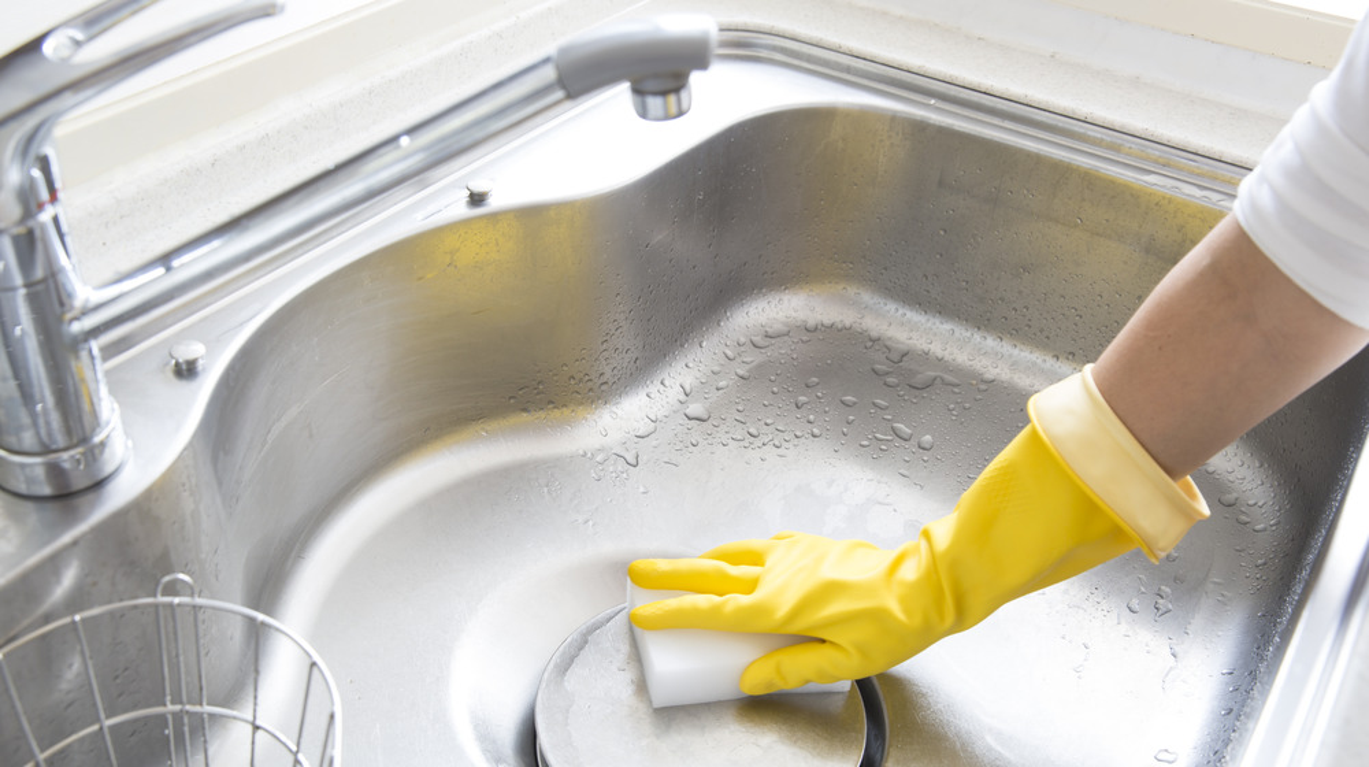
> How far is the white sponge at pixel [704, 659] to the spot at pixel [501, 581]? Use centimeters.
Roughly 14.9 cm
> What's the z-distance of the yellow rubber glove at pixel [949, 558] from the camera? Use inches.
Roughly 28.7 in
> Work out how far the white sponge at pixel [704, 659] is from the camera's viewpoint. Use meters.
Roughly 0.748 m
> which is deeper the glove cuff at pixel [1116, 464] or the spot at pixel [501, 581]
The spot at pixel [501, 581]
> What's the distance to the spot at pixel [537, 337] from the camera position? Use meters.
Roughly 0.897 m
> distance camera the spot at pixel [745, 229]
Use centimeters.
Roughly 99.7 cm
